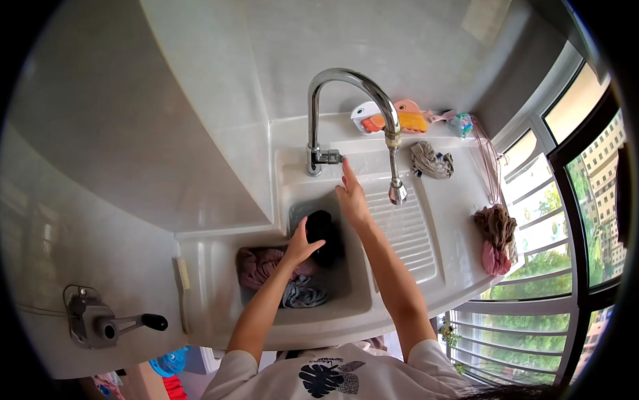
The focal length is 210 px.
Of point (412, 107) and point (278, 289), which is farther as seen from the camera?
point (412, 107)

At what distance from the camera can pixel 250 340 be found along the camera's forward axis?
1.067ft

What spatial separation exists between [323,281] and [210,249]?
1.227 feet

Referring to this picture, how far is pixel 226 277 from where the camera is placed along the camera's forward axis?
0.551 metres

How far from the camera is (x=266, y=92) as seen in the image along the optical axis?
51.3cm

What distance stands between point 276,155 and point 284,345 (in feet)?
1.796

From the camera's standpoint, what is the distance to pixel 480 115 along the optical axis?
67.3 centimetres

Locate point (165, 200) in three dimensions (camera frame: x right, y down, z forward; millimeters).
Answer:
(-451, 3, 490)

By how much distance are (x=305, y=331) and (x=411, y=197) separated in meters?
0.505

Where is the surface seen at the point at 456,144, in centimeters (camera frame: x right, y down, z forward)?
(51.1, -20.3, 63.8)

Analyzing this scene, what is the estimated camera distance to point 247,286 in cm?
61.5

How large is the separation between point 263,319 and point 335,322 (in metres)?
0.195

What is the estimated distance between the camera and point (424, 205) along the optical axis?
609 millimetres

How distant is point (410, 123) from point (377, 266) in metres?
0.464

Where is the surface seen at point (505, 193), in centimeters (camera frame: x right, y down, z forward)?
(78.8, -2.4, 61.6)

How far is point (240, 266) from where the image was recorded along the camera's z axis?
0.639m

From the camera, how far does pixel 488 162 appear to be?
2.149 feet

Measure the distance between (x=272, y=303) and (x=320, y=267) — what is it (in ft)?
0.891

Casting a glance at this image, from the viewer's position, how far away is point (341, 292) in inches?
24.84
